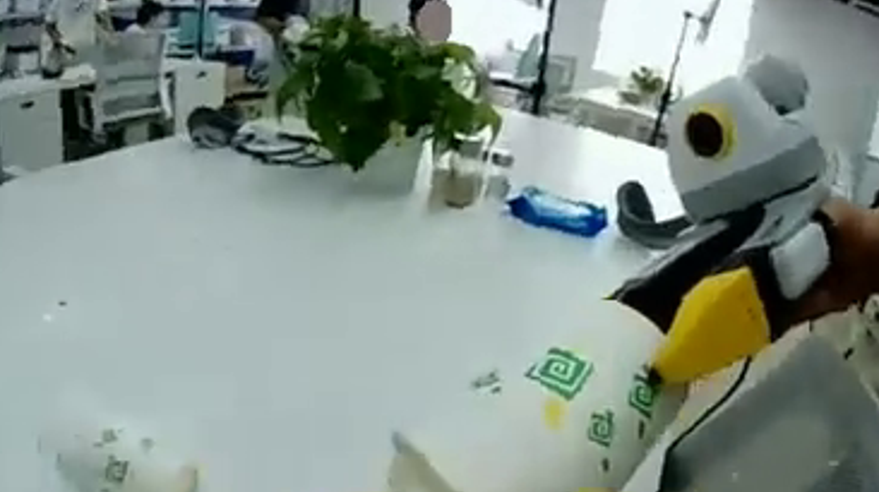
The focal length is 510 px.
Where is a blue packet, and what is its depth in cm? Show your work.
Location: (536, 207)
Opposite edges: (511, 199), (606, 226)
Size in the image = √((606 - 511)² + (226 - 199)²) = 99 px
True size ≈ 17.2 cm
Distance from the camera = focal length × true size / size in the image = 510 × 17.2 / 99 = 88.6 cm
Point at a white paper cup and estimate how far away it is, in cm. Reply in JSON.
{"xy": [546, 428], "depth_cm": 13.0}
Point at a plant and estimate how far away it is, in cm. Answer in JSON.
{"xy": [371, 87], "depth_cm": 74.9}
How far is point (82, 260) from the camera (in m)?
0.521
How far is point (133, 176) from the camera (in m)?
0.807
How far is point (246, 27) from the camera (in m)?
4.653
